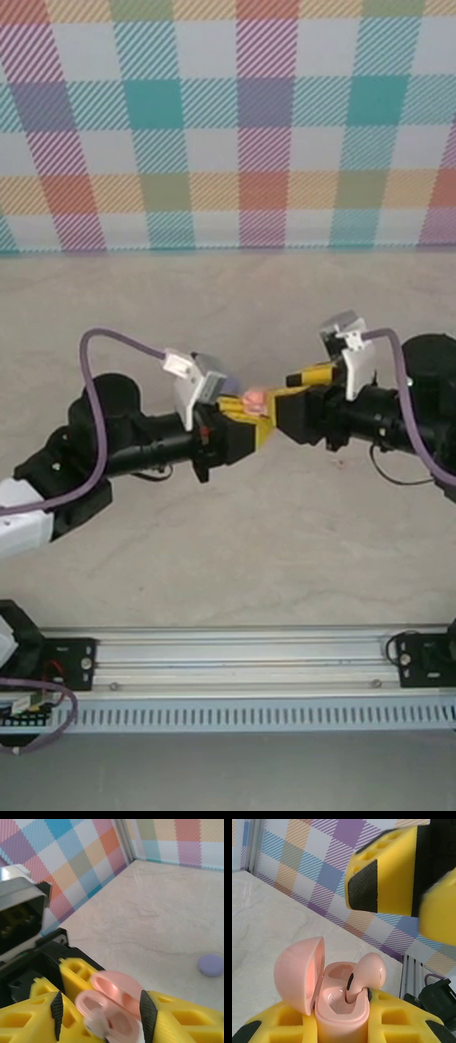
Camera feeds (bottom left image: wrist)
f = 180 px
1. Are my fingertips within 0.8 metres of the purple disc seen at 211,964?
Yes
